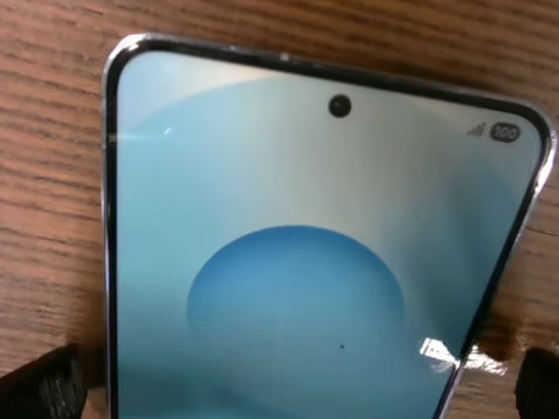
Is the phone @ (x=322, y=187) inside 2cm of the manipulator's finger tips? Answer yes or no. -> no
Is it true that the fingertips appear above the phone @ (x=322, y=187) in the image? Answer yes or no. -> no
